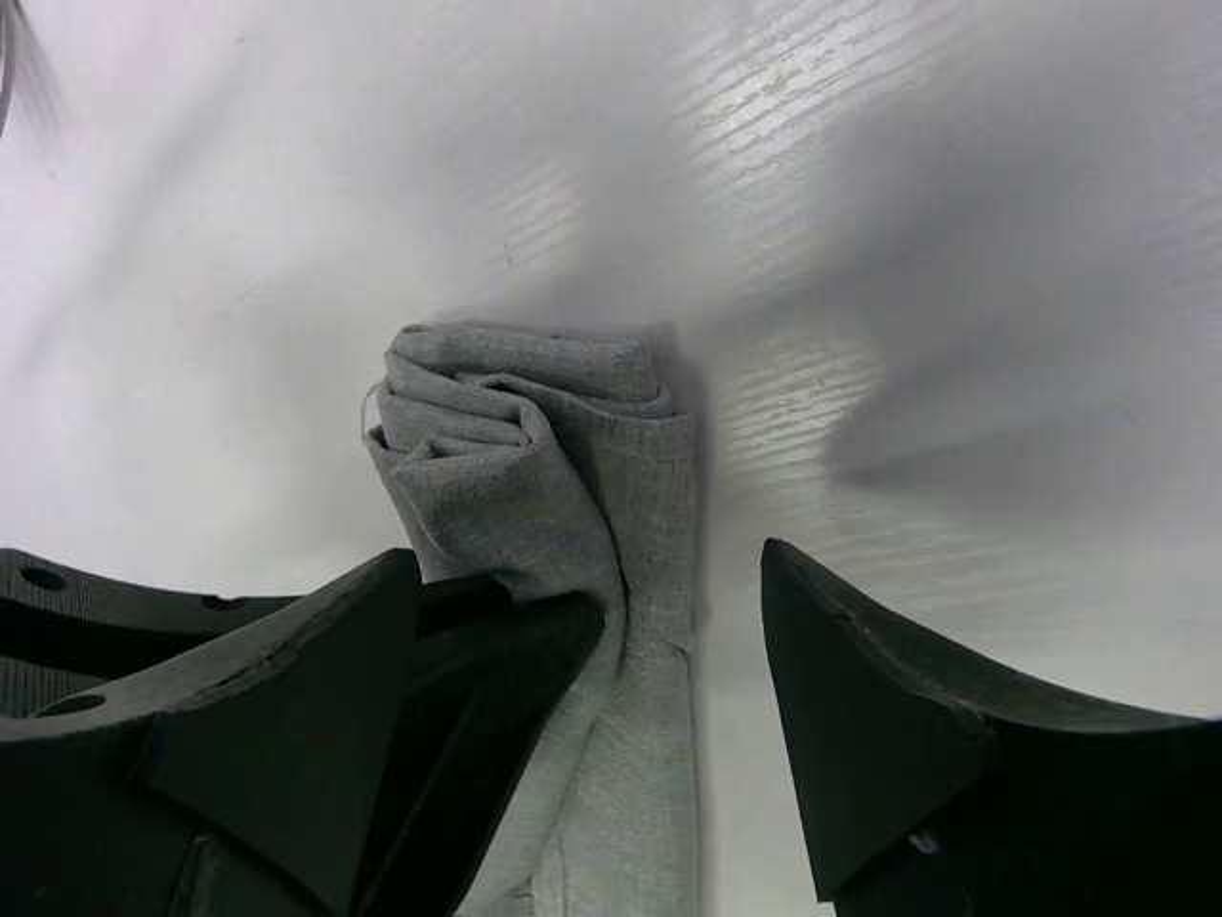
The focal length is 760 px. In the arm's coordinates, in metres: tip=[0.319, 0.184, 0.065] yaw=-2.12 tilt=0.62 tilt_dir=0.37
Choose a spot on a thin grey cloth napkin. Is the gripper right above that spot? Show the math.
Thin grey cloth napkin: at (575, 480)
Going straight down, the gripper lands at: (661, 485)
Offset right in the picture ≈ -0.019 m
Offset up in the picture ≈ 0.000 m
Picture right, in the arm's axes = (cos(yaw), sin(yaw)) = (cos(-2.12), sin(-2.12)) = (-0.522, -0.853)
Picture up, in the arm's axes = (-sin(yaw), cos(yaw)) = (0.853, -0.522)
Move = offset right × picture right + offset up × picture up = -0.019 × (-0.522, -0.853) + 0.000 × (0.853, -0.522) = (0.010, 0.016) m
Goal = tip + move = (0.319, 0.184) + (0.010, 0.016) = (0.329, 0.200) m
Length of the move = √(0.010² + 0.016²) = 0.019 m
Lined up (within 0.02 m)? 0.019 < 0.02, so yes
